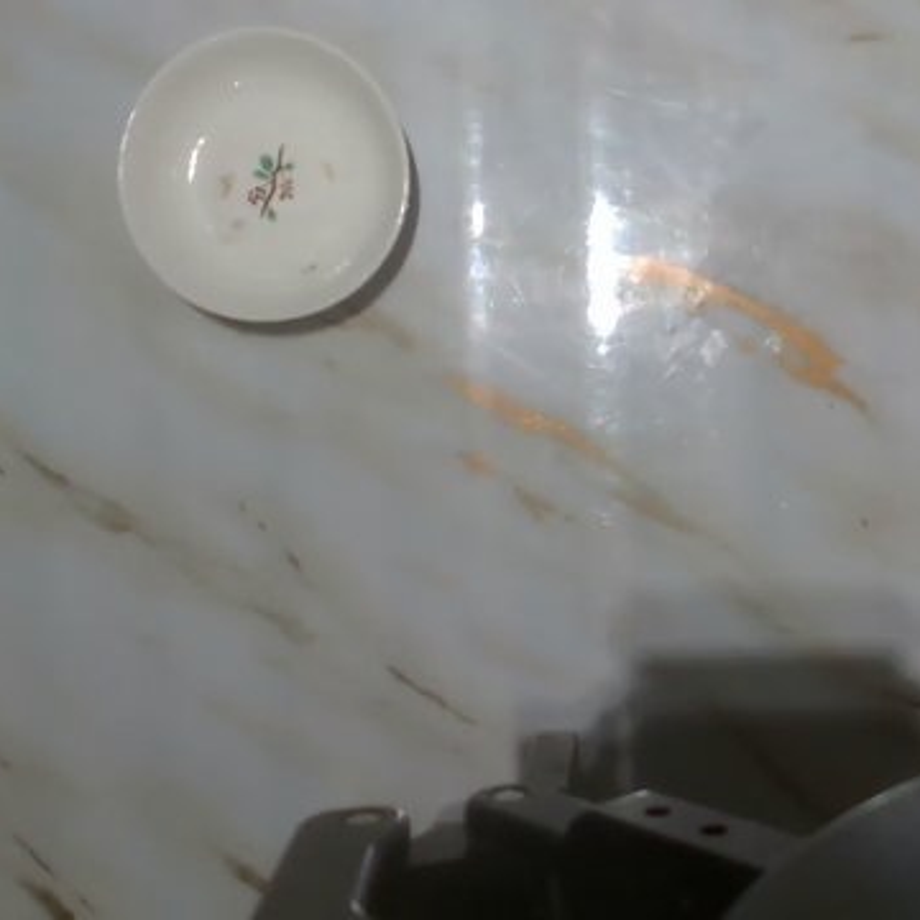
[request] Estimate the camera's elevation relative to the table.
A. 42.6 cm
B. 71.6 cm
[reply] A
